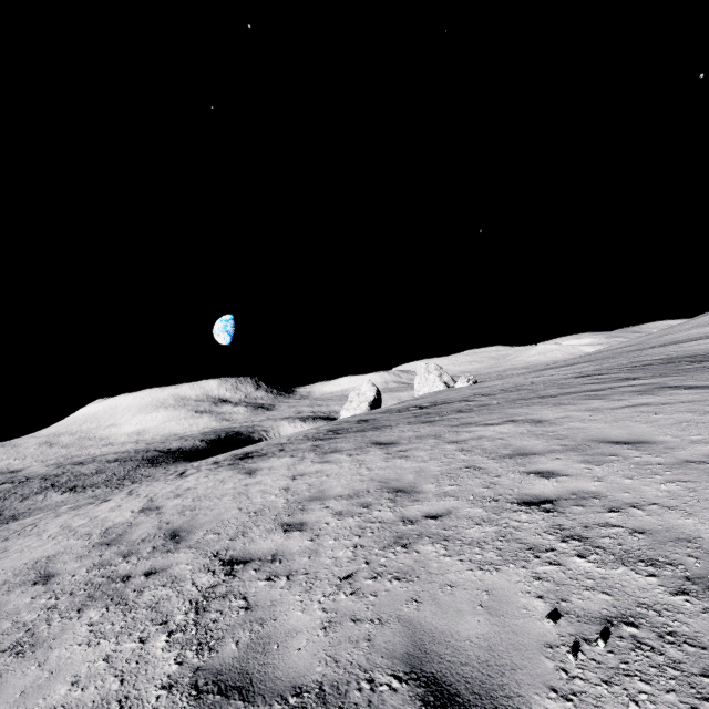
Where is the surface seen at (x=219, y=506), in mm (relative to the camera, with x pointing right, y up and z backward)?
(-2940, -3327, -7742)

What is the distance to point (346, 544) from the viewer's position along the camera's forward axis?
4.71 m

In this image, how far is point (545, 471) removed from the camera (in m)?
5.73

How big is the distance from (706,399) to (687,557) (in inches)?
272

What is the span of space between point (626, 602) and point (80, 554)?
8.41 meters

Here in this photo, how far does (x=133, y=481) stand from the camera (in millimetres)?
76125

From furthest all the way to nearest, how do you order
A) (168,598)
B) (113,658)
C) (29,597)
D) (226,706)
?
(29,597)
(168,598)
(113,658)
(226,706)

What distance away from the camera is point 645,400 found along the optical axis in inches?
355

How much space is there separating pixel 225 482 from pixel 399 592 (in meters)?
8.04

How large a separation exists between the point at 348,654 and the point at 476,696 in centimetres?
102

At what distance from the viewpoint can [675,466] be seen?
4.94 metres

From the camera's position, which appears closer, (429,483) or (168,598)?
(168,598)

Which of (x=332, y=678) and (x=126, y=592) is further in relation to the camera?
(x=126, y=592)

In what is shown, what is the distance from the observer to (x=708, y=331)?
37875 mm

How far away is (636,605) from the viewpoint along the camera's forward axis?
108 inches

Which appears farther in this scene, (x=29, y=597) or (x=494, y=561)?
(x=29, y=597)

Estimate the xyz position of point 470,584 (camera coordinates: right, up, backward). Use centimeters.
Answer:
(111, -219, -338)

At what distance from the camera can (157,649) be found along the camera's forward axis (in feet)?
10.9

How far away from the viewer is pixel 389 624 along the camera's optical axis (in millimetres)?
3062

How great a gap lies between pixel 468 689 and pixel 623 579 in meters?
1.73

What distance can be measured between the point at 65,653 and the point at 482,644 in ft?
13.4

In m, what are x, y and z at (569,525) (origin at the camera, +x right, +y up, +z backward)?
(2.45, -1.94, -4.03)

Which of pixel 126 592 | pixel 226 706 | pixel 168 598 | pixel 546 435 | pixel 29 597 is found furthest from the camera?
pixel 546 435
